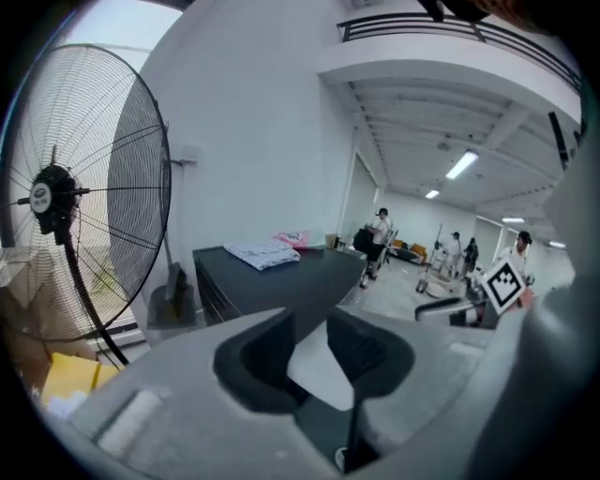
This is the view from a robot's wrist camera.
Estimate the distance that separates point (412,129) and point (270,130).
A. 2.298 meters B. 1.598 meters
A.
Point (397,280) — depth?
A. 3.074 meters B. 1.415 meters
A.
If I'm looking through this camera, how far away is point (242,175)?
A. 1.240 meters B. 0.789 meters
B.
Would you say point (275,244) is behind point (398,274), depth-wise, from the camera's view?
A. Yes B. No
B.
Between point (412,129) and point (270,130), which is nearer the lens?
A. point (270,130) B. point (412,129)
A.
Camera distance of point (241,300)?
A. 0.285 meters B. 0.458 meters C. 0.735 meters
A.
